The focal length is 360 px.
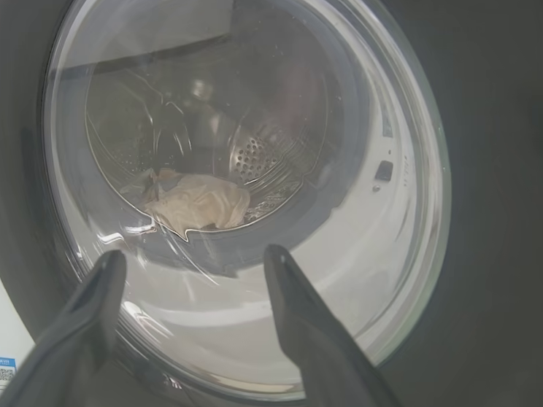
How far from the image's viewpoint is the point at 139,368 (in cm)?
28.1

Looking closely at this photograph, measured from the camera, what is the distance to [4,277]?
1.013 ft

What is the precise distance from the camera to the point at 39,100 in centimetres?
27.3

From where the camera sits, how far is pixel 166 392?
0.916 feet

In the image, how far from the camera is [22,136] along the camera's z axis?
28.1 cm

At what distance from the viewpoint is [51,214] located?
0.315 m

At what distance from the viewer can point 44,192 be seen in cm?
30.6

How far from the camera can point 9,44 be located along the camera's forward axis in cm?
24.1
